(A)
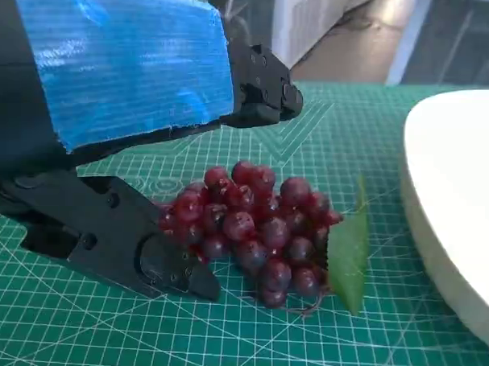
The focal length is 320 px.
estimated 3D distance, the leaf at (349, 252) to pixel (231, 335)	8.5 centimeters
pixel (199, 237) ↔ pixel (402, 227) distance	15.6 centimeters
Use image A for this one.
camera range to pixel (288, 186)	22.7 centimeters
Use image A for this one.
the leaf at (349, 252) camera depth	18.3 centimeters
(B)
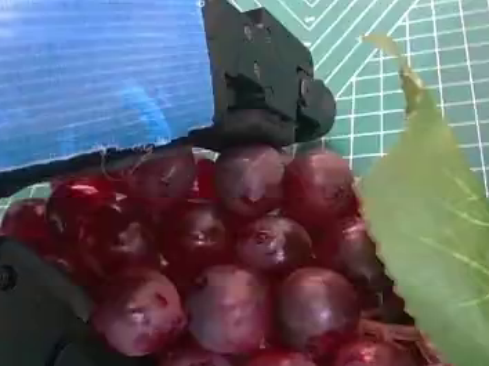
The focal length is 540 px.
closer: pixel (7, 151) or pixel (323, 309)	pixel (7, 151)
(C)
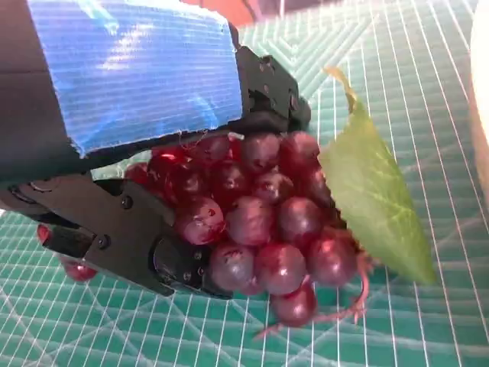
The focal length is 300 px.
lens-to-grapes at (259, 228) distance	9.8 centimeters
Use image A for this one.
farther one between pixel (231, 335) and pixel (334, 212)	pixel (334, 212)
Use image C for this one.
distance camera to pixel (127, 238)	8.3 centimeters
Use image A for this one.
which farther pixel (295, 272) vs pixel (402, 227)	pixel (402, 227)
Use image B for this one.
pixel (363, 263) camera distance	10.9 centimeters
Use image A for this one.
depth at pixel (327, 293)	20.7 centimeters
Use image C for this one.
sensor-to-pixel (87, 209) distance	7.5 centimeters
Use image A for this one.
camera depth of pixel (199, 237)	21.4 centimeters
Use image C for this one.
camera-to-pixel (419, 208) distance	13.6 centimeters
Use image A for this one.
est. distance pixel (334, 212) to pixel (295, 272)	5.2 centimeters
